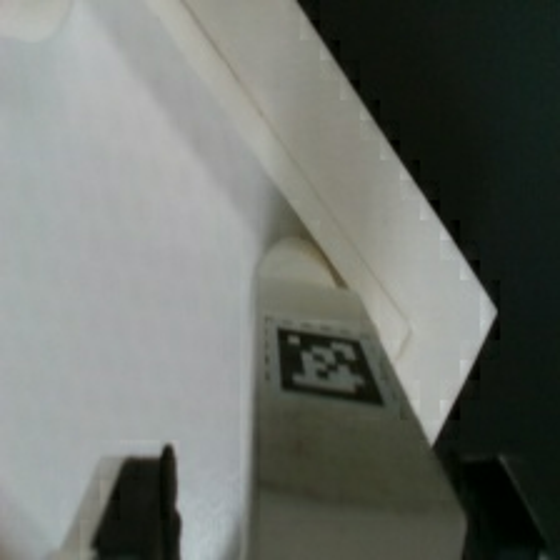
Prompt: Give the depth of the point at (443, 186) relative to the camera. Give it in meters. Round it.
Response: 0.15 meters.

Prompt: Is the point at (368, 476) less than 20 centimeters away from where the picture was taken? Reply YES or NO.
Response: YES.

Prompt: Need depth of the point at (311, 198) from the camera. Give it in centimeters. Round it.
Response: 12 centimeters.

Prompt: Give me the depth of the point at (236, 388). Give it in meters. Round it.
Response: 0.15 meters.

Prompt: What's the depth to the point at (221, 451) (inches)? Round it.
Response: 6 inches.

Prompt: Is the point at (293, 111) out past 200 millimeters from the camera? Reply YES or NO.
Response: NO.

